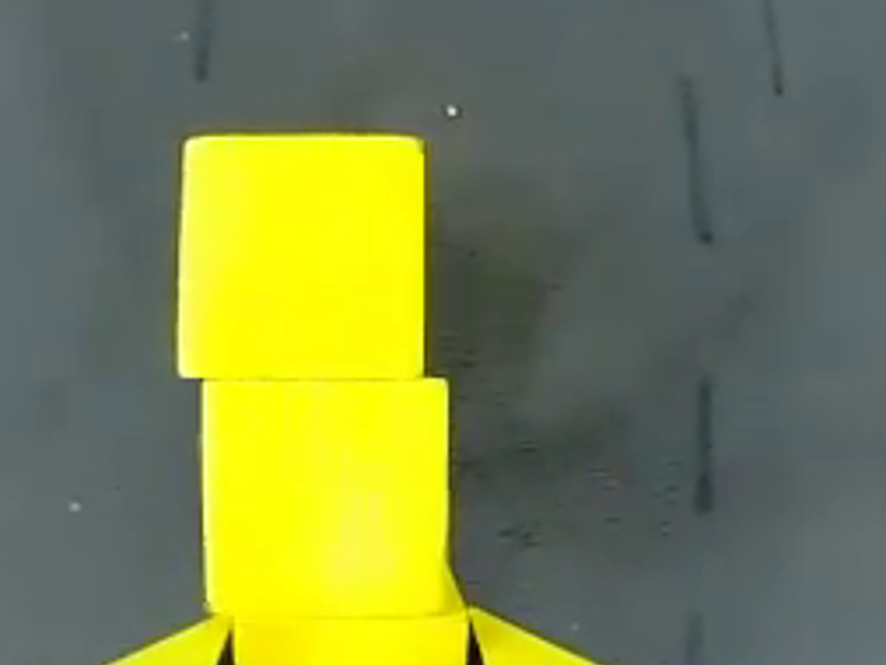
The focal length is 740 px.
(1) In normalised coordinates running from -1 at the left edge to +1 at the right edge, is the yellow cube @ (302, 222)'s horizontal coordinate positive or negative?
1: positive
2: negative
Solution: 2: negative
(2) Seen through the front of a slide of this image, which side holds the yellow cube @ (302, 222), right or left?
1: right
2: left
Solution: 2: left
